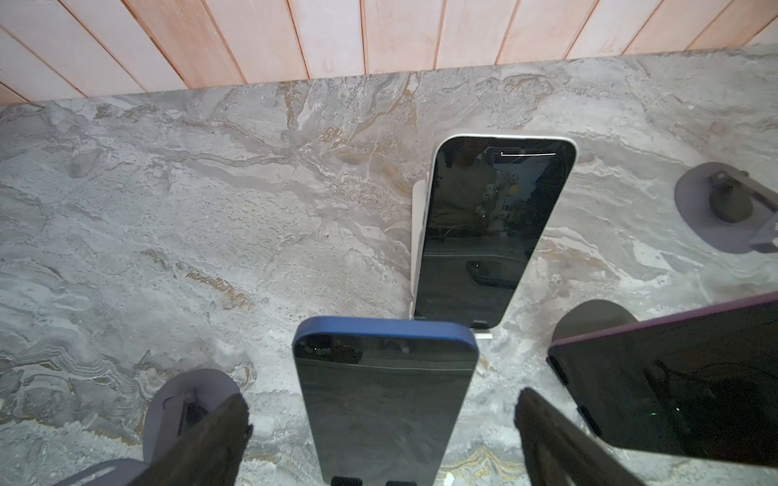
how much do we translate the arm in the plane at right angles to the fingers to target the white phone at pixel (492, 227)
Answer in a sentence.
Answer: To aim the arm at the white phone at pixel (492, 227), jog it 6.8 centimetres to the right and 2.7 centimetres up.
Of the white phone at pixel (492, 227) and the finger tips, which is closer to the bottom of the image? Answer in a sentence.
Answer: The finger tips are nearer the bottom of the image than the white phone at pixel (492, 227).
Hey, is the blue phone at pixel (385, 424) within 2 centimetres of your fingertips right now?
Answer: Nope.
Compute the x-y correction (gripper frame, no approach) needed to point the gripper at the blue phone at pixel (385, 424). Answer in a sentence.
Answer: The sideways and vertical offset from the gripper's axis to the blue phone at pixel (385, 424) is 0.3 centimetres to the right and 4.0 centimetres down.
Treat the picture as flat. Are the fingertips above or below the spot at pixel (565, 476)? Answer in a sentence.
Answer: The fingertips appear above the spot at pixel (565, 476) in the picture.
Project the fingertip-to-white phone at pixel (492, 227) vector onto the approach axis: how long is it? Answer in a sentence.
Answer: Along the tool axis, the white phone at pixel (492, 227) sits beyond the tool tip by 8.8 centimetres.
